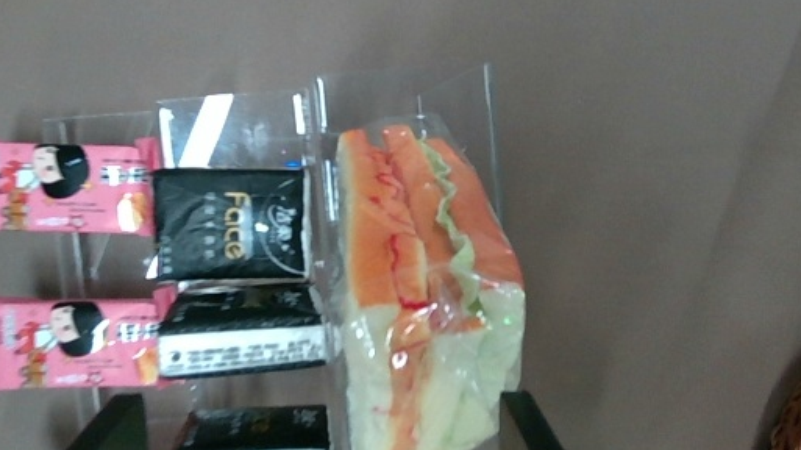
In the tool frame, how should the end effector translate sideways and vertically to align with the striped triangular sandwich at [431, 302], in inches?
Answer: The alignment correction needed for the striped triangular sandwich at [431, 302] in the gripper's own frame is 1.1 in to the right and 0.9 in up.
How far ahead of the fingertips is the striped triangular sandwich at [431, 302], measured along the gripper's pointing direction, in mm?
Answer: The fingertips would draw level with the striped triangular sandwich at [431, 302] after a forward move of 7 mm.
